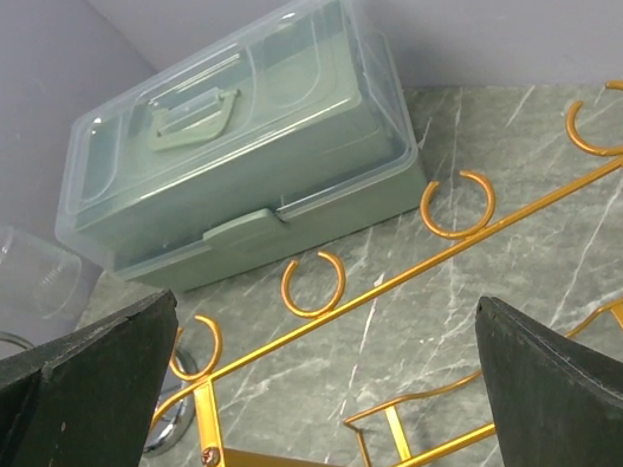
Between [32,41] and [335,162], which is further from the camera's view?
[32,41]

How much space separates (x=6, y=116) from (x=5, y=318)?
0.947ft

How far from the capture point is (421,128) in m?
0.682

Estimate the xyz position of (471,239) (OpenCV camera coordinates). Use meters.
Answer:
(0.072, 0.003, 0.227)

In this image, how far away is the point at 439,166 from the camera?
0.643m

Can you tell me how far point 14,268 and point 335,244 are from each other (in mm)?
358

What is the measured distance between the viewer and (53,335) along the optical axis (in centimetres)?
81.0

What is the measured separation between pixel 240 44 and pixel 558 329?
1.500 feet

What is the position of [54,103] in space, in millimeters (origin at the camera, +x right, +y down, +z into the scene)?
(-395, -201, 816)

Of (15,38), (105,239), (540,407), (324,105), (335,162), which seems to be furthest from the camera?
(15,38)

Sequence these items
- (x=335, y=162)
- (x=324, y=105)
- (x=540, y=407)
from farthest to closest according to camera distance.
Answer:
(x=335, y=162) → (x=324, y=105) → (x=540, y=407)

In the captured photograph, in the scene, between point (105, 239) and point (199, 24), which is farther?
point (199, 24)

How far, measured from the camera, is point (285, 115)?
0.505 metres

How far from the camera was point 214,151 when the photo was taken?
1.751 ft

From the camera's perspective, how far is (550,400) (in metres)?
0.092

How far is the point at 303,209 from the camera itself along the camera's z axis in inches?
22.68

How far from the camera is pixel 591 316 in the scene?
1.582 feet

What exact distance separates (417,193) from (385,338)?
0.172 meters

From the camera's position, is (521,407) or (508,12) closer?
(521,407)

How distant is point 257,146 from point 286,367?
0.908ft

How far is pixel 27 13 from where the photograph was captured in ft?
2.529

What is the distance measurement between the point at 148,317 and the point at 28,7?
0.815m

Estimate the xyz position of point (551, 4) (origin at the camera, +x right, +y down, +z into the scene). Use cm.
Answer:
(25.0, -23.9, 52.0)
